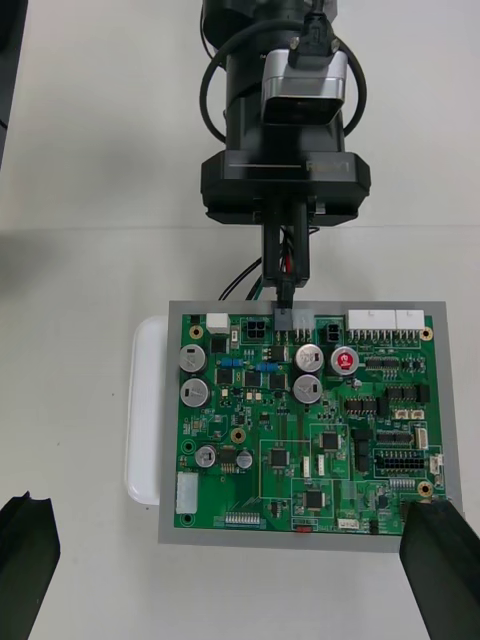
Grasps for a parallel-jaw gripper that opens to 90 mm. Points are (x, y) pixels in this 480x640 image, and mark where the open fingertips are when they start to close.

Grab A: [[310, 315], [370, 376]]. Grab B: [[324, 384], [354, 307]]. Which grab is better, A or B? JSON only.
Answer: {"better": "A", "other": "slips"}

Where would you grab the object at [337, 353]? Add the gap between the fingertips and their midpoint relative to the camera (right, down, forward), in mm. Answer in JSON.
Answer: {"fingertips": [[324, 310], [353, 388]], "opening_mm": 54, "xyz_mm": [68, 18, 258]}

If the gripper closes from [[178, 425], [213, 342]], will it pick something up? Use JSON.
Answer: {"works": false, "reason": "blocked"}

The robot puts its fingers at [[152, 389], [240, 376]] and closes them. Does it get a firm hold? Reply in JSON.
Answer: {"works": true}

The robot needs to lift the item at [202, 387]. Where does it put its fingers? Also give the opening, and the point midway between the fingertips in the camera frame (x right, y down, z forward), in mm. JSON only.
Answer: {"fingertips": [[172, 387], [222, 400]], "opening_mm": 35, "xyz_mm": [-25, 48, 259]}

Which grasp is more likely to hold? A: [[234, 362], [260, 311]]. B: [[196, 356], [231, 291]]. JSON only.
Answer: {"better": "B", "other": "slips"}

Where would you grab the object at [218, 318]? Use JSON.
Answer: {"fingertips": [[214, 351], [232, 304]]}

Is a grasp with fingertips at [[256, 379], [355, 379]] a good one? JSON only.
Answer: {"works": false, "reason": "blocked"}

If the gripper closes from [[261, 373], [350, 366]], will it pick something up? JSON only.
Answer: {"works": false, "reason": "blocked"}

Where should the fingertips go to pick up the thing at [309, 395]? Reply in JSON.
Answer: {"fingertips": [[303, 433], [310, 317]]}

